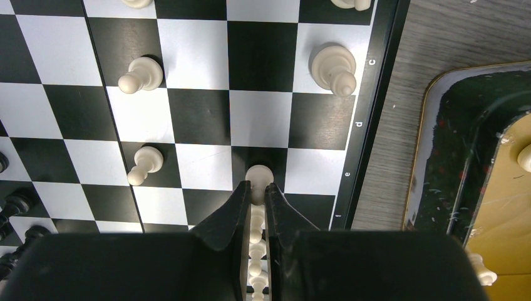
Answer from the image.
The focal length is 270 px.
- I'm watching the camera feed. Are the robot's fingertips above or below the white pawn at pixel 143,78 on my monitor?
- below
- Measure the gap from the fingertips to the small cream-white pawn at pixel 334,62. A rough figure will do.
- approximately 7 cm
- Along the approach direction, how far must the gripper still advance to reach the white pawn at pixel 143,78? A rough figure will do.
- approximately 2 cm
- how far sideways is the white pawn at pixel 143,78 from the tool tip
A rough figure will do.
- left 5 cm
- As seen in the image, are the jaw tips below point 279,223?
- no
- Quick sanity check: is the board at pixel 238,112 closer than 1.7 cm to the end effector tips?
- no
